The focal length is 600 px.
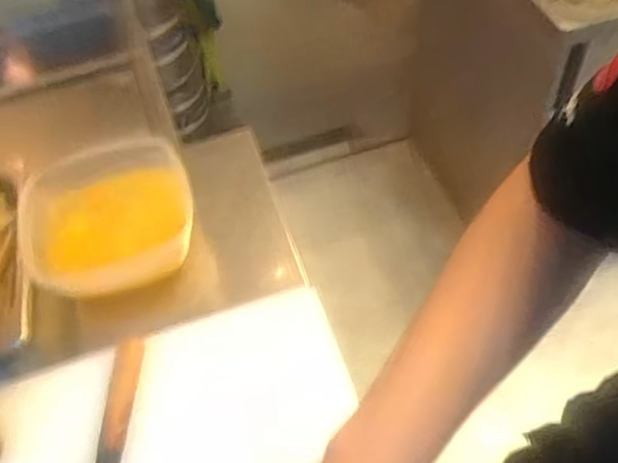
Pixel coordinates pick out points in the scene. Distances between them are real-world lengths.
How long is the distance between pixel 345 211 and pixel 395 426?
4.896 ft

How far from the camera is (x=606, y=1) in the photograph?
1045 millimetres

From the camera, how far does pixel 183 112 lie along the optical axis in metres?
2.134

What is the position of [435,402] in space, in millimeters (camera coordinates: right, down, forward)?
(82, 111, 388)

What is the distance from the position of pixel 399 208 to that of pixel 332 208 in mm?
238

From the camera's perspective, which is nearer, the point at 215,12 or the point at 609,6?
the point at 609,6

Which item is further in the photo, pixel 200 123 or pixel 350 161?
pixel 200 123

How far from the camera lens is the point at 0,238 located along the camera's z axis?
699 millimetres

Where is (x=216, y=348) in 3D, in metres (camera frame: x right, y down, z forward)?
(-0.094, 0.119, 0.608)

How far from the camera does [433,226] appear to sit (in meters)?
1.950

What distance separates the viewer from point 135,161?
0.722 metres

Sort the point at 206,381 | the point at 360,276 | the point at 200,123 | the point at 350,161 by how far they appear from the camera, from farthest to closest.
the point at 200,123 > the point at 350,161 > the point at 360,276 > the point at 206,381

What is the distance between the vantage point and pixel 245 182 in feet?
2.470

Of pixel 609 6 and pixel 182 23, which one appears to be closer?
pixel 609 6

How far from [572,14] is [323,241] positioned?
932mm

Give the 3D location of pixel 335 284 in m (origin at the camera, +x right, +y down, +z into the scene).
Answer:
(0.076, 0.155, 1.734)

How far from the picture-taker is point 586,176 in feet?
1.251

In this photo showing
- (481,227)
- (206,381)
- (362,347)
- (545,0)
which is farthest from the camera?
(362,347)

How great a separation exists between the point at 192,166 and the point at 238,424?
0.998ft

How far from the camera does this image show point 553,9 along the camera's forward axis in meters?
1.043

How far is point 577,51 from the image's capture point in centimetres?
107.3

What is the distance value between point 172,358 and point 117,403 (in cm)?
6.5

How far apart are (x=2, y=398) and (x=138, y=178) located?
27.0cm
